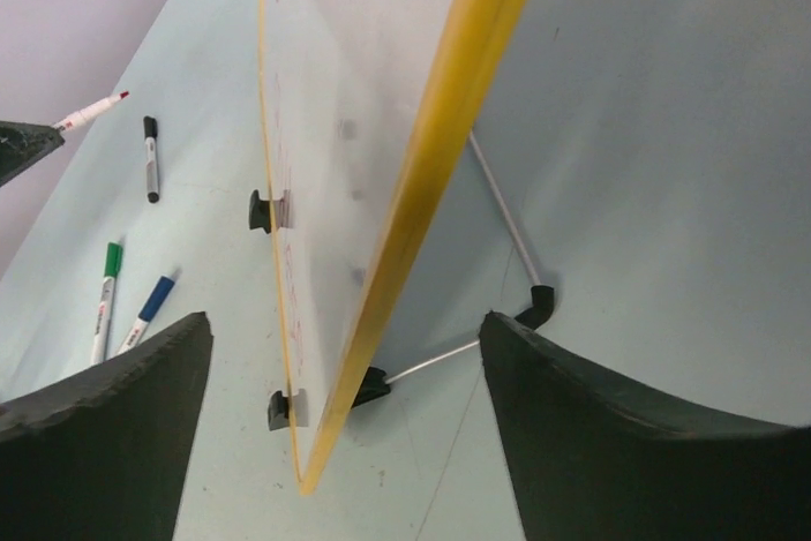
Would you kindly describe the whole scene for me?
A white board with a yellow edge stands on a pale tabletop, with a thin metal rod and black fittings behind it. Markers with black, green and blue caps lie on the left, and a dark gripper-like part at the left edge has a red-tipped white marker at its end. Two dark gripper fingers reach in from the bottom of the view.
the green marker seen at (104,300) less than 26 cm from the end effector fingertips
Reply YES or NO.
NO
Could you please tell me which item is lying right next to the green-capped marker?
A blue-capped marker
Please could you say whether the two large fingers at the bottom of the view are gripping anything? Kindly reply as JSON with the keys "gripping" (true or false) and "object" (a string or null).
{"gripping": false, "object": null}
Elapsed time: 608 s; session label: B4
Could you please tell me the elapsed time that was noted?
608 s
